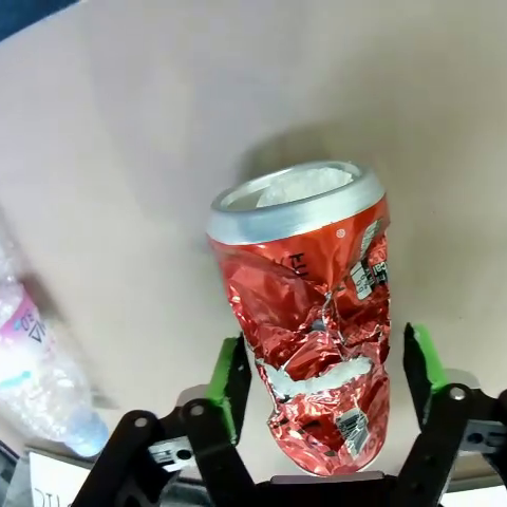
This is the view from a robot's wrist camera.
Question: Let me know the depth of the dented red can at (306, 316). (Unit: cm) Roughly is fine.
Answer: about 11 cm

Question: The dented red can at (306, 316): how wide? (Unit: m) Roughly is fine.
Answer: about 0.05 m

